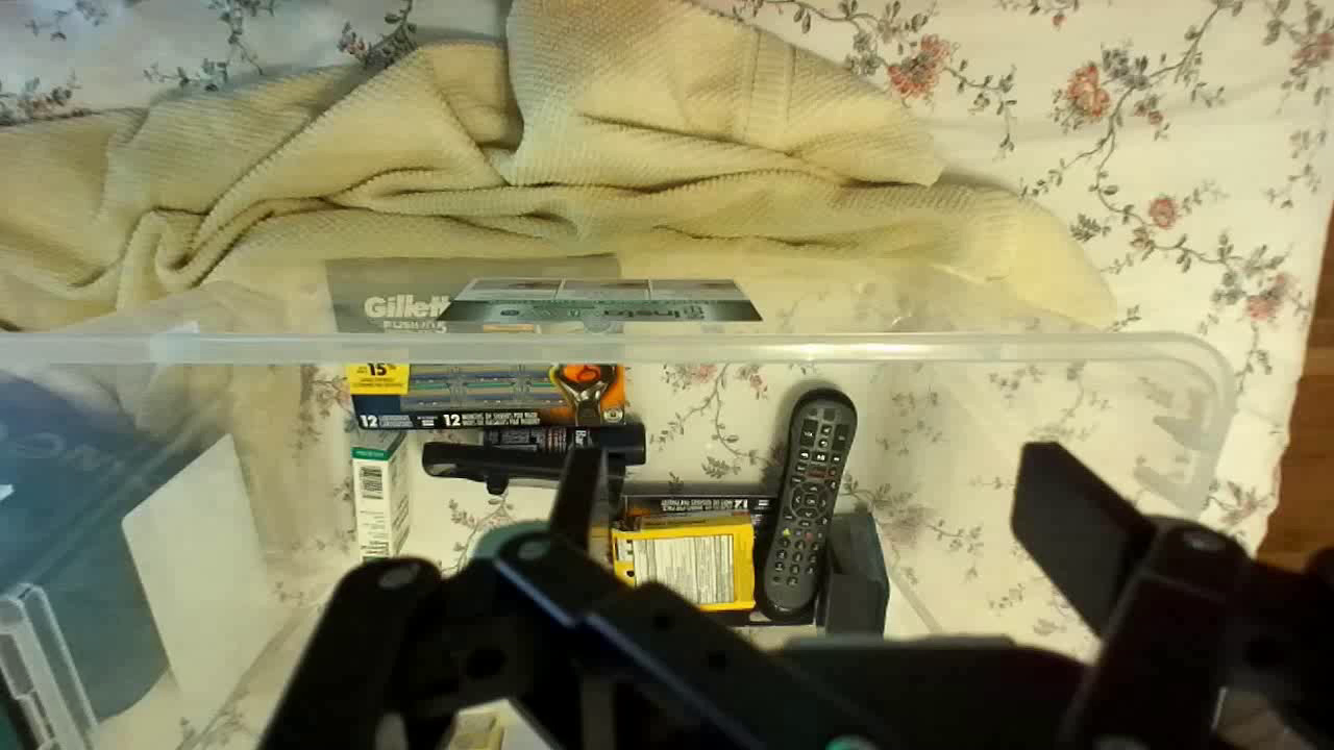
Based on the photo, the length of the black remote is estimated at 185 mm.
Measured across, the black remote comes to 42 mm.
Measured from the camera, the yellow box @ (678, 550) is 595 mm away.
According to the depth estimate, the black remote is 570 mm from the camera.
